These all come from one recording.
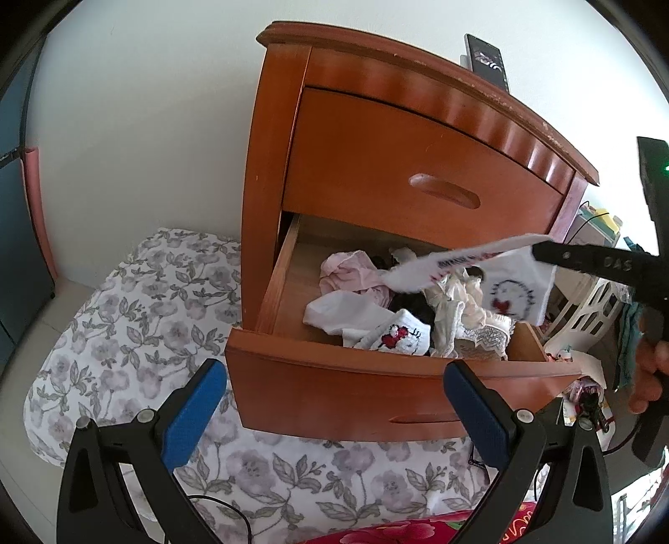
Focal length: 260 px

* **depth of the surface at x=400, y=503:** 11.1 in
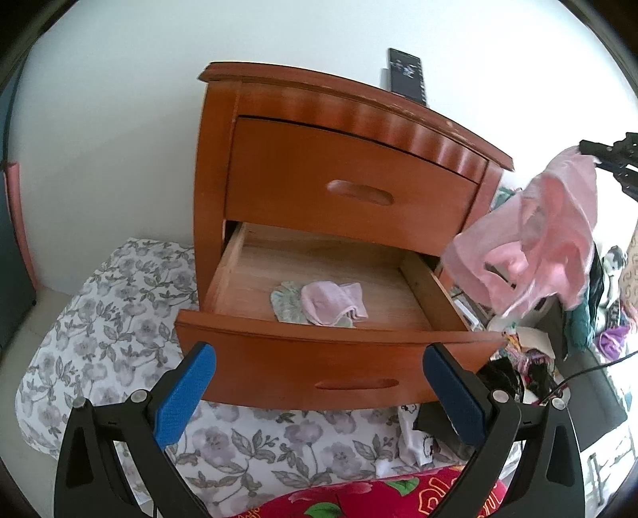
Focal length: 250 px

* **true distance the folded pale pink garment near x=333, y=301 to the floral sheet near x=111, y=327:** 19.5 in
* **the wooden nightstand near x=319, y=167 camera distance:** 11.8 in
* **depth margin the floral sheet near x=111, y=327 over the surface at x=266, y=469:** 4.2 in
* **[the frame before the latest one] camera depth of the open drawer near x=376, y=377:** 6.1 in
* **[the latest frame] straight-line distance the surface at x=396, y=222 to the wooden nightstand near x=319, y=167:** 5.6 in
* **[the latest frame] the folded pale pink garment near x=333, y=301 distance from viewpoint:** 13.4 in
